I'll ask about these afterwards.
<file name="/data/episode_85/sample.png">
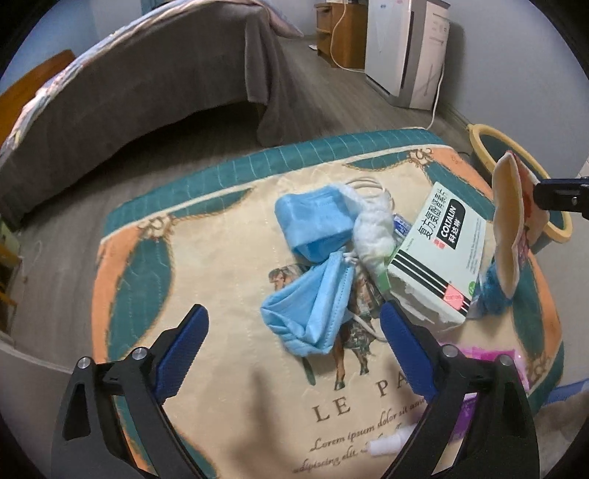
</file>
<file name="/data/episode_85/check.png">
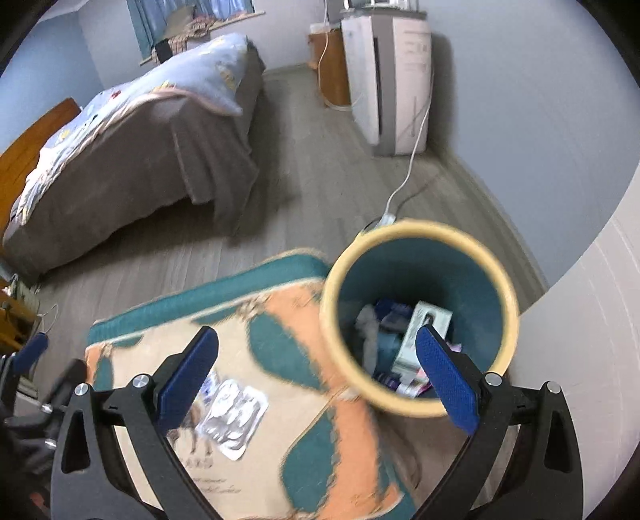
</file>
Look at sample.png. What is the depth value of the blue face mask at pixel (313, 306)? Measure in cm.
14.6
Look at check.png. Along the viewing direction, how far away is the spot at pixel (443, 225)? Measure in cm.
65.9
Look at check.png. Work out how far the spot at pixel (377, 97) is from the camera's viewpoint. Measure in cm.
69.9
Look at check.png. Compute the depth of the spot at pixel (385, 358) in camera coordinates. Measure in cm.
41.1
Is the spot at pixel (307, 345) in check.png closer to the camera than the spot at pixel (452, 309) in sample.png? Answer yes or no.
No.
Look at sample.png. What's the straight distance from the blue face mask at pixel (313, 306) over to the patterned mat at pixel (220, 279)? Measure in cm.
8.6
